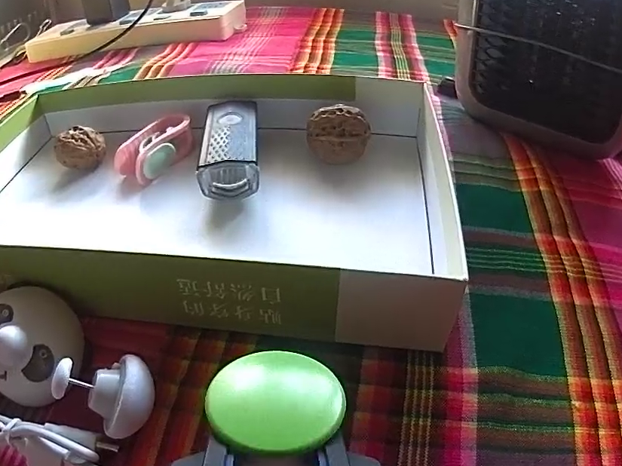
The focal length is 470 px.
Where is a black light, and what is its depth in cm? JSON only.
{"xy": [228, 158], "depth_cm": 19.2}
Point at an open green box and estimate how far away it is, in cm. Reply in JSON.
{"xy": [197, 288], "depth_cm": 14.4}
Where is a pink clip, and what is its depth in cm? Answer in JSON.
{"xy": [153, 155], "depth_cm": 21.8}
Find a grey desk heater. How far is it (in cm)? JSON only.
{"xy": [553, 47], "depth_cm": 18.5}
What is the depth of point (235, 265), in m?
0.133
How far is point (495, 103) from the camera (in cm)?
22.9
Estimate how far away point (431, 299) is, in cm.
12.9
